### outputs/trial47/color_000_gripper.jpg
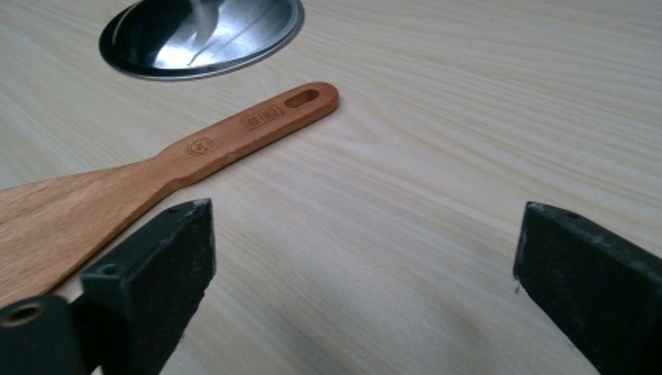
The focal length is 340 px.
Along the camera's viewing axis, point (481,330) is 11 cm out.
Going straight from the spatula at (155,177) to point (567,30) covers 27 cm.
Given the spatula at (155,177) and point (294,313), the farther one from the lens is the spatula at (155,177).
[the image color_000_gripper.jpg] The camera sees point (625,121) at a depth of 17 cm.
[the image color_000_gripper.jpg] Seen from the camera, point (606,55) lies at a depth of 20 cm.
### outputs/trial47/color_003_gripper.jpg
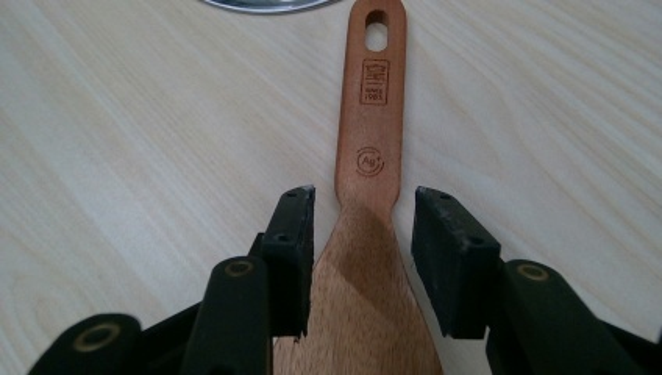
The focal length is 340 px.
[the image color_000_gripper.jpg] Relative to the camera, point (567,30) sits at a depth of 22 cm.
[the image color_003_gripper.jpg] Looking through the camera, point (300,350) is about 10 cm away.
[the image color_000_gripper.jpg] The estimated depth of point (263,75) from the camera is 21 cm.
